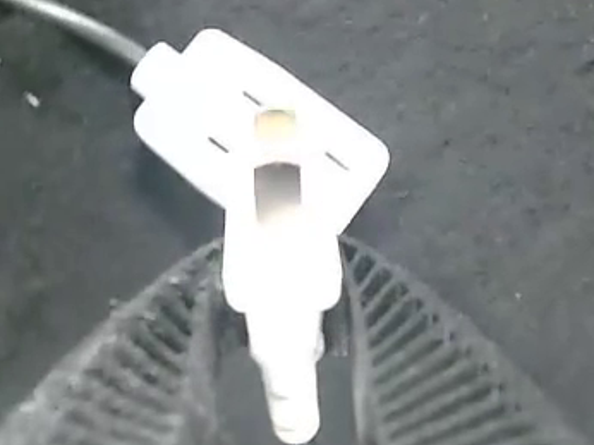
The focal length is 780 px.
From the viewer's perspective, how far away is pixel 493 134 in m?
0.187

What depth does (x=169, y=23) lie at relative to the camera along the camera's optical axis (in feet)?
0.590

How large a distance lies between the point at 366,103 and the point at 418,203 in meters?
0.027

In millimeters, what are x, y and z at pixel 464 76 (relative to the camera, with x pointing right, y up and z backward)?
(41, 36, -187)

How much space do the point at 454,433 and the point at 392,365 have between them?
0.013m

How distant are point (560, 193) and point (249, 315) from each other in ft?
0.346

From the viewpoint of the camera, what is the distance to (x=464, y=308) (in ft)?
0.600

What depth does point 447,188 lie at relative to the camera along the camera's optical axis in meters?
0.184

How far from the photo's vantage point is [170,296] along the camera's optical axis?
112 millimetres

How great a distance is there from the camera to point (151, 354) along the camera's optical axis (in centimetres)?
10.1

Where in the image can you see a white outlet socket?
(244,121)

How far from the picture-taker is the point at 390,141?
0.603 ft

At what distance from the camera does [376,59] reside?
0.185 m

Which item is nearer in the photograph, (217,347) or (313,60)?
(217,347)

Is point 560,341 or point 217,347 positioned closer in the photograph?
point 217,347

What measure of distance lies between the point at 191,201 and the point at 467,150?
0.067m

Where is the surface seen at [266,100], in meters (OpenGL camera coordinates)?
(-0.006, 0.026, -0.164)

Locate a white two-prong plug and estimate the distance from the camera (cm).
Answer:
(273,222), 10.8 cm
